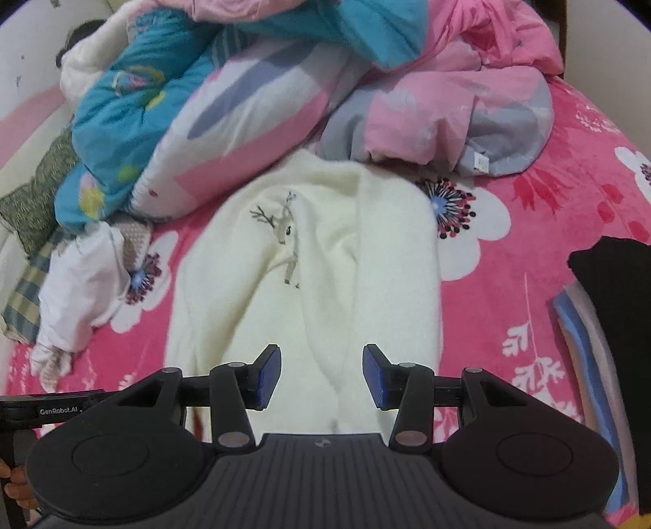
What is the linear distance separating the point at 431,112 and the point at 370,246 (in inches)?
8.52

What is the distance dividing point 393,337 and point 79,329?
0.622 metres

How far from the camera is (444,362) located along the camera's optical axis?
335 millimetres

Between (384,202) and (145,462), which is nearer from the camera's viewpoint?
(145,462)

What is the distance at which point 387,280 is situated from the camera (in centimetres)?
35.4

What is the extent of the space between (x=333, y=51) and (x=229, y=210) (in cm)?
31.6

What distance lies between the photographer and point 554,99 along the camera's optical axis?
1.693 feet

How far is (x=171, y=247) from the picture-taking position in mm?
565

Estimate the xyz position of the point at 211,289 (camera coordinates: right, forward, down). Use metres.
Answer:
(-0.166, 0.413, 0.014)

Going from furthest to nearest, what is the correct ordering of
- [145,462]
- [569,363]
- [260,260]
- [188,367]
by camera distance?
[260,260] → [188,367] → [569,363] → [145,462]

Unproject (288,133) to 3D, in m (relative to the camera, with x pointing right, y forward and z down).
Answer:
(-0.063, 0.456, -0.243)

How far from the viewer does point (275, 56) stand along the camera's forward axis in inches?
15.02

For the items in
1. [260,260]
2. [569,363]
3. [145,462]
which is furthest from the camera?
[260,260]

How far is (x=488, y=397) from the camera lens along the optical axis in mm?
80

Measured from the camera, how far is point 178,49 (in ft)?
1.354

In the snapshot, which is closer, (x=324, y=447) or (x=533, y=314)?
(x=324, y=447)

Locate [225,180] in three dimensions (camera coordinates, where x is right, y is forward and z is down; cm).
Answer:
(-18.5, 50.8, -18.2)

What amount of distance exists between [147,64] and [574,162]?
878 mm

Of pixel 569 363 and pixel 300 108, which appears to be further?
pixel 300 108

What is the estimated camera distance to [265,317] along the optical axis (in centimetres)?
41.5

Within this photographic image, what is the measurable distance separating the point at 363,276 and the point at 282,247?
0.563ft

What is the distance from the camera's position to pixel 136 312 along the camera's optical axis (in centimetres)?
50.9

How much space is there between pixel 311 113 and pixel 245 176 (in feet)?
0.573
